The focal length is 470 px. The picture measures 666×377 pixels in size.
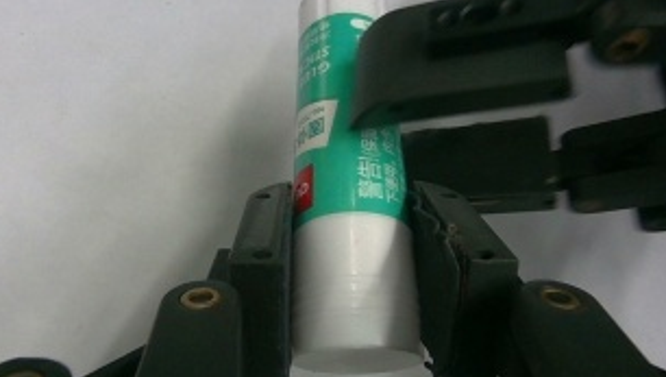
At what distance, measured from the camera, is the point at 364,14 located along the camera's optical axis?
0.351 ft

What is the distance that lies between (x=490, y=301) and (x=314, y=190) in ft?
0.114

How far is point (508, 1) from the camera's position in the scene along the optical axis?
3.32 inches

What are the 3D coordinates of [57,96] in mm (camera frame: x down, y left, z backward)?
(-34, 101, -169)

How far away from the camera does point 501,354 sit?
0.070 meters

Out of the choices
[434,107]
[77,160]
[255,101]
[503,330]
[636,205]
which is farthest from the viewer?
[255,101]

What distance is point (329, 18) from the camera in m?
0.105

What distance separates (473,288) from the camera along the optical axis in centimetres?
6.8

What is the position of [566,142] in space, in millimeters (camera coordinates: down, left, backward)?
(-11, -58, -121)

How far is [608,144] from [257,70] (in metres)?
0.123

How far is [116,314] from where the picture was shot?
14.4 centimetres

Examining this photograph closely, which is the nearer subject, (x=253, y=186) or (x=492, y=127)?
(x=492, y=127)

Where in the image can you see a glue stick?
[347,179]

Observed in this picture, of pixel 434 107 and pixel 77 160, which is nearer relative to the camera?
pixel 434 107

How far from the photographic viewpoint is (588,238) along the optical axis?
0.183 m

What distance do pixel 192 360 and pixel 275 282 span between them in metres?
0.018

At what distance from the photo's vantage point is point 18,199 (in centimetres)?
15.2

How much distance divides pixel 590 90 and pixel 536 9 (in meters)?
0.150
